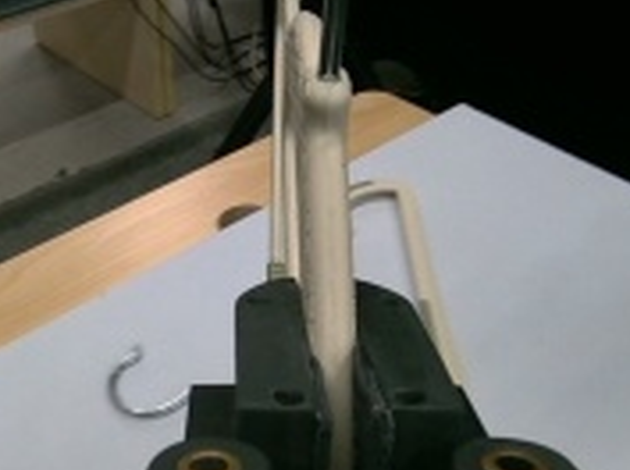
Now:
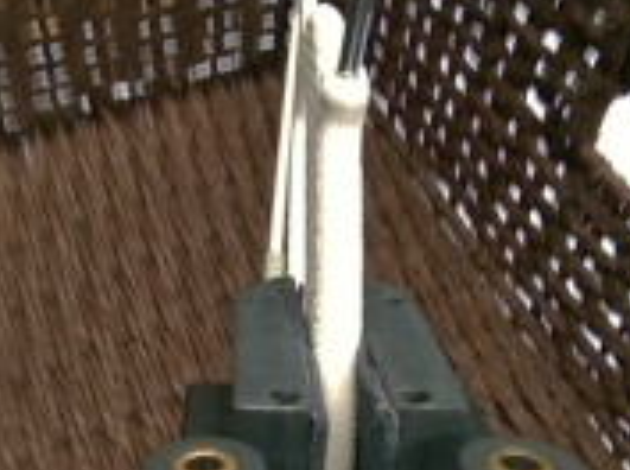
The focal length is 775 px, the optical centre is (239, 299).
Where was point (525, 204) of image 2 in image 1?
out of view
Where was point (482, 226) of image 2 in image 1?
out of view
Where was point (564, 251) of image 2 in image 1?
out of view
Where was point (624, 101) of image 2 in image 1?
out of view
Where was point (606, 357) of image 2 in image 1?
out of view
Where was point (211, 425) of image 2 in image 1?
on the gripper
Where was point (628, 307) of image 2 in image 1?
out of view
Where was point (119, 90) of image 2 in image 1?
out of view
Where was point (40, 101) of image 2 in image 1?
out of view
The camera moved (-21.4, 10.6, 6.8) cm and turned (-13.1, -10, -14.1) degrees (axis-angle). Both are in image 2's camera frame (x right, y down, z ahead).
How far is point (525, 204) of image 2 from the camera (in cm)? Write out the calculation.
In image 1: out of view, so can't triangulate
Depth by eye ≈ 25.6 cm
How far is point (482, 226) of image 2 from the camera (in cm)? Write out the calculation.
In image 1: out of view, so can't triangulate
Depth by eye ≈ 27.9 cm
